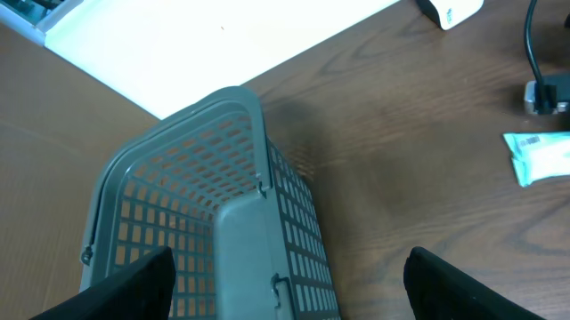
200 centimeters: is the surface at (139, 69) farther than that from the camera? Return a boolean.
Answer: False
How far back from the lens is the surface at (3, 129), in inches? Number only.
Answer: 20.6
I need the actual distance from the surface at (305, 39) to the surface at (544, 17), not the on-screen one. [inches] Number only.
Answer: 18.4
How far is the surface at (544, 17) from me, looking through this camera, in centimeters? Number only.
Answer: 50.9
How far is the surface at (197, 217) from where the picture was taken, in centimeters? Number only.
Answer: 58.6
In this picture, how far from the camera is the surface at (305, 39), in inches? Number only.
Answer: 28.6
